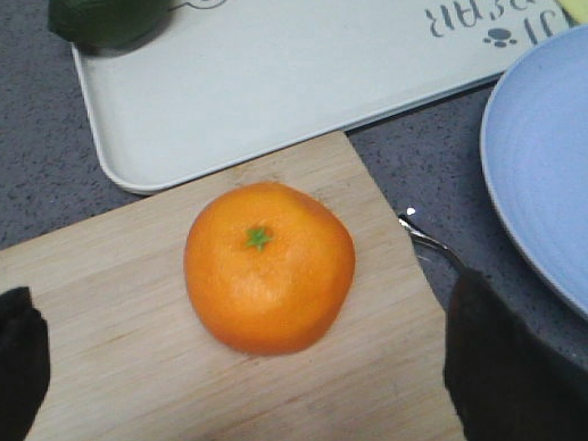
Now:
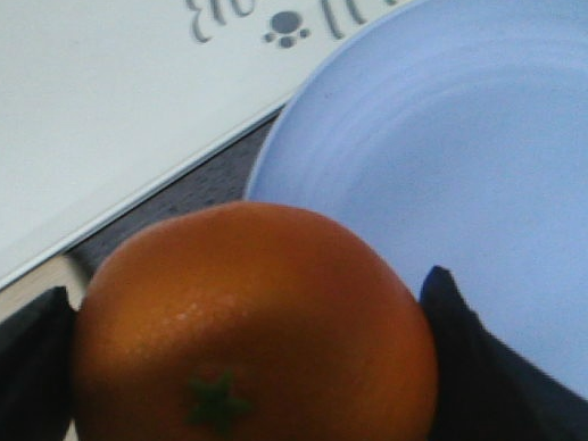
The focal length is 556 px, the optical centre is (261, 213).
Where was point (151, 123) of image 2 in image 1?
[399, 76]
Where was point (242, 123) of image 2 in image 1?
[473, 77]
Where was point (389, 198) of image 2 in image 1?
[577, 139]
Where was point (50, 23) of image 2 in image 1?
[328, 14]
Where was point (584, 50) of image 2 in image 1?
out of view
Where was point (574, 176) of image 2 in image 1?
out of view
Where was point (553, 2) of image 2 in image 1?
out of view
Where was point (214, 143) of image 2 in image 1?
[451, 86]
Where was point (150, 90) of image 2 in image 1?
[399, 58]
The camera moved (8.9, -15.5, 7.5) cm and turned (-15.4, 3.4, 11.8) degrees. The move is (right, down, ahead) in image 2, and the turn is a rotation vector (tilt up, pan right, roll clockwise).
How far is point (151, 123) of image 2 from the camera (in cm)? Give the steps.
Match in image 1: (399, 76)
Lens distortion: small
Corrected for the turn = (399, 76) rotated by (15.4, -3.4, -11.8) degrees = (328, -120)
Parallax in y = -120 - 123 = -243 px
Pixels from centre = -120 - 213 = -333 px
Depth = (focal length * move down - pixels from centre * move ahead) / parallax = (556 * (-15.5) - (-333) * 7.5) / (-243) = (-8618 - (-2497.5)) / (-243) = -6120.5 / (-243) = 25.2 cm
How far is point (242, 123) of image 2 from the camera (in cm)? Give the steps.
Match in image 1: (473, 77)
Lens distortion: small
Corrected for the turn = (473, 77) rotated by (15.4, -3.4, -11.8) degrees = (408, -135)
Parallax in y = -135 - 123 = -258 px
Pixels from centre = -135 - 213 = -348 px
Depth = (focal length * move down - pixels from centre * move ahead) / parallax = (556 * (-15.5) - (-348) * 7.5) / (-258) = (-8618 - (-2610)) / (-258) = -6008 / (-258) = 23.3 cm
